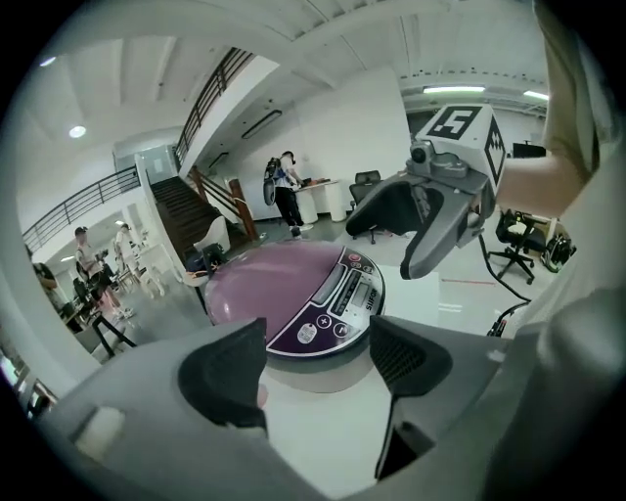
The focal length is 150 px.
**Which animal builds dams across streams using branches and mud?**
The beaver

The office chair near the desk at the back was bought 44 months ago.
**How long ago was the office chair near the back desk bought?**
44 months ago

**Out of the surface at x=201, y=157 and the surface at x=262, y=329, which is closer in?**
the surface at x=262, y=329

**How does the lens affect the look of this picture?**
It is a wide fisheye view with curved lines and dark corners.

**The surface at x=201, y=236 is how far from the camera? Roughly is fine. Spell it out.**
two hundred seventy-nine centimetres

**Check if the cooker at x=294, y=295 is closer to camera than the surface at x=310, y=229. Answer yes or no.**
yes

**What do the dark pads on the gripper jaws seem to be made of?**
Black rubber or soft plastic

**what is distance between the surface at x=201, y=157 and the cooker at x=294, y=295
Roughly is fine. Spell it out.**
four hundred seventy centimetres

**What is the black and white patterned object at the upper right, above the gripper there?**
A cube with printed markers

